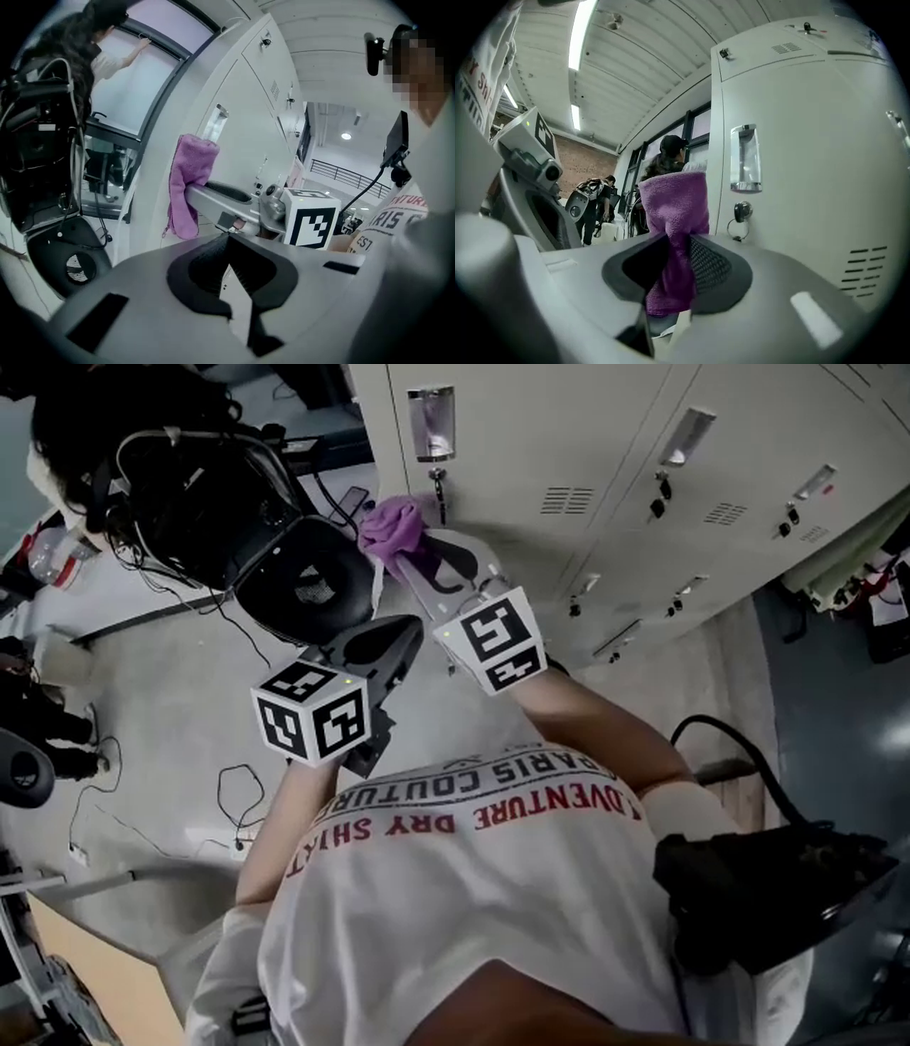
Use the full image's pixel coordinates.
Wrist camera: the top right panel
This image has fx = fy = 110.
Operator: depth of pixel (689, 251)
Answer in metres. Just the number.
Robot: 0.100
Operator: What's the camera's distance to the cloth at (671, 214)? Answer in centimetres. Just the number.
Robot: 10.5
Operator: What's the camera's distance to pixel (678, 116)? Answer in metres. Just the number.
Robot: 1.897
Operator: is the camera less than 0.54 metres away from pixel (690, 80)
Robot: No
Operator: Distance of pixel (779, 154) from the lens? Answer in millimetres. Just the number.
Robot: 125
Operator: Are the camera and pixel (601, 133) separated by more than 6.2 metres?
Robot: No
